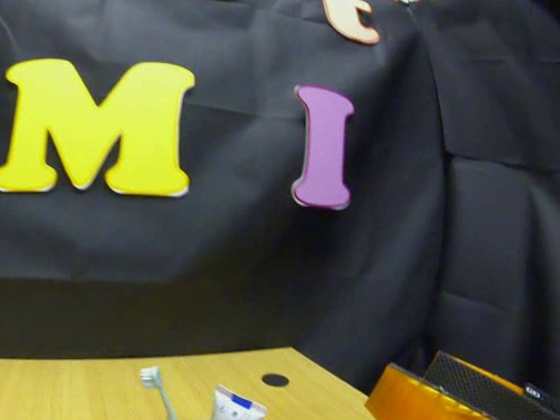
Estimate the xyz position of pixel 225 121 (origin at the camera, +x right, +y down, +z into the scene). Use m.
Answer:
(-0.085, -0.183, 0.621)

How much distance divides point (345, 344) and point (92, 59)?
0.827 metres

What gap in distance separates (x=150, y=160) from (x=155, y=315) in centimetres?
29.1

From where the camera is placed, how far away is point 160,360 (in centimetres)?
54.4

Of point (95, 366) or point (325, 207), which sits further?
point (325, 207)

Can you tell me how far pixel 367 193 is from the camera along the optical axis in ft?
2.602

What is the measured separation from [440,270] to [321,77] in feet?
1.933

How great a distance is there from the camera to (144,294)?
517mm

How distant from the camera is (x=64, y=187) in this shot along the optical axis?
46.4cm

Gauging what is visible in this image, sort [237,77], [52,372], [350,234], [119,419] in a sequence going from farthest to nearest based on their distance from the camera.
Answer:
[350,234] > [237,77] > [52,372] > [119,419]

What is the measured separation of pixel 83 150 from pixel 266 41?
468mm

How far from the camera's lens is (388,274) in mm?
804

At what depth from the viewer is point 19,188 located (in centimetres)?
42.3

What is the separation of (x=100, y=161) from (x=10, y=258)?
0.727ft

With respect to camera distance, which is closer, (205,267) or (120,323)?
(120,323)

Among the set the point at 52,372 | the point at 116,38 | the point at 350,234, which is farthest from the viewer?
the point at 350,234

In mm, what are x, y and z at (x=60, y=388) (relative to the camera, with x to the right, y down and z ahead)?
(-317, 298, 387)

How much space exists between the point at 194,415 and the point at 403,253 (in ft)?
2.038

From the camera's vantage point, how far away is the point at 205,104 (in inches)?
23.84

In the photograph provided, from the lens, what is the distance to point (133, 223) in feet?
1.695

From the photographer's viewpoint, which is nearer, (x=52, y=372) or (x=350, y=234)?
(x=52, y=372)

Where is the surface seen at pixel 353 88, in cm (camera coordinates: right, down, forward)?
(19.6, -33.6, 80.6)

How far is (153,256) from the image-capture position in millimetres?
528
